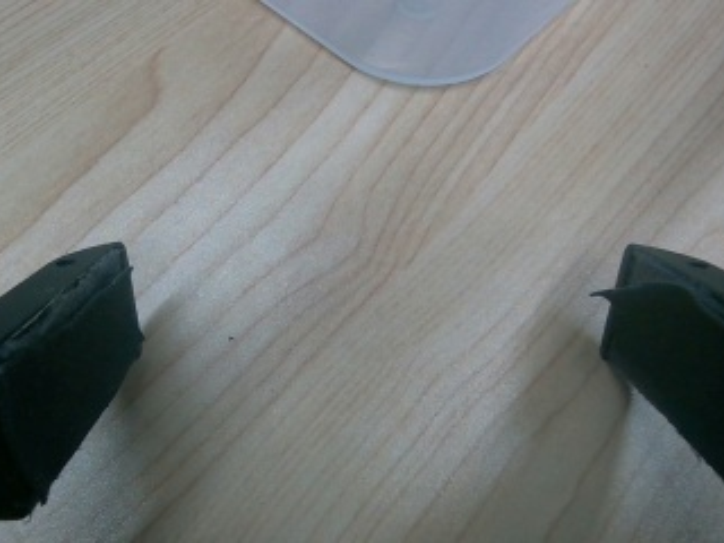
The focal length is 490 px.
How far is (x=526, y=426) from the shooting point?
9.3 cm

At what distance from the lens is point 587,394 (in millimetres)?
97

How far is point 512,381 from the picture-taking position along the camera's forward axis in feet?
0.32

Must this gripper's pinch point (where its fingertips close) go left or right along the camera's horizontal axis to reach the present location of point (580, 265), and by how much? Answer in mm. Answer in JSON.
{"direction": "right", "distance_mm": 43}

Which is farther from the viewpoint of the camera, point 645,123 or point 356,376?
point 645,123

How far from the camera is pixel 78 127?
0.11m

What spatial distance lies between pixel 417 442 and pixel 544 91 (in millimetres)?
91

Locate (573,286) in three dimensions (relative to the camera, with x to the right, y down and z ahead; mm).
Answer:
(44, 3, 105)

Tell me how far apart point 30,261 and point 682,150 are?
15.1 centimetres

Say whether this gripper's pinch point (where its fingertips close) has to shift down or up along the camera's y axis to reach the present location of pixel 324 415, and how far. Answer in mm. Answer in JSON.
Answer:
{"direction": "down", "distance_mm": 25}

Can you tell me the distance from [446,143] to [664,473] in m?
0.08

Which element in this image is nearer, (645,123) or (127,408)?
(127,408)

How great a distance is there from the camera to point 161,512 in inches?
3.29

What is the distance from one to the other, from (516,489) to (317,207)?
0.224 feet

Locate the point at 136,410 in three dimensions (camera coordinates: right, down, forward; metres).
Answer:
(-0.042, 0.026, 0.090)

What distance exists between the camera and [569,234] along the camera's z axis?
110 millimetres

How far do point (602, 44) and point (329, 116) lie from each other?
0.08m

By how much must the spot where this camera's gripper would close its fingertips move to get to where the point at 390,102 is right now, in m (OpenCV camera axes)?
(0.004, -0.044, 0.010)

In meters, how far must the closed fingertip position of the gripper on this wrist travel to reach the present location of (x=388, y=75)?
0.05

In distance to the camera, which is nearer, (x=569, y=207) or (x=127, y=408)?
(x=127, y=408)

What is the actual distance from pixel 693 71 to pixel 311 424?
130 mm

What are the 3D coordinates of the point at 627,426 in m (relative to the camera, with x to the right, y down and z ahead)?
(0.050, 0.029, 0.095)

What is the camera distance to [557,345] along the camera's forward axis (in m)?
0.10

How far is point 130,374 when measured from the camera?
9.2cm

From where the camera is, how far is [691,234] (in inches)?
4.41
